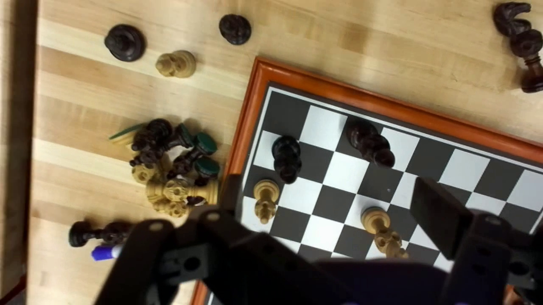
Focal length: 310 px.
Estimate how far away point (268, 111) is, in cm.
31.8
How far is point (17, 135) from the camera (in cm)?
36.5
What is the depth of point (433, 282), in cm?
8.6
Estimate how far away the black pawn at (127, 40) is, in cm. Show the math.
True span ≈ 3.6 cm
Edge pixels: (113, 55), (138, 30)
Apparent span = √((138 − 113)² + (55 − 30)²) = 35 px
Distance = focal length × true span / apparent span = 310 × 3.6 / 35 = 31.9 cm
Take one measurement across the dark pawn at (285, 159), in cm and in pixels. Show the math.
True span ≈ 2.3 cm
Edge pixels: (274, 160), (300, 158)
Apparent span = √((300 − 274)² + (160 − 158)²) = 26 px
